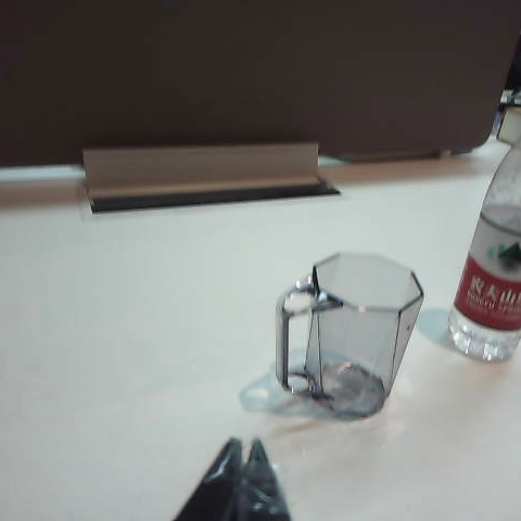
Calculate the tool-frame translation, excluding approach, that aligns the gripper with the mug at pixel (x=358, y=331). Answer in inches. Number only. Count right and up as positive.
(2.0, -4.8)

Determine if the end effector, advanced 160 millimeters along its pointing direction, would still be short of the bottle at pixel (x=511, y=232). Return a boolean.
true

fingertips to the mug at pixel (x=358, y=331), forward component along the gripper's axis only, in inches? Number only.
8.0

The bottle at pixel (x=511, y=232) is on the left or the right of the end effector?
right

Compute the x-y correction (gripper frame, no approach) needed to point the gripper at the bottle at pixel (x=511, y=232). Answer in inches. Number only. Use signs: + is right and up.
(7.1, -3.6)

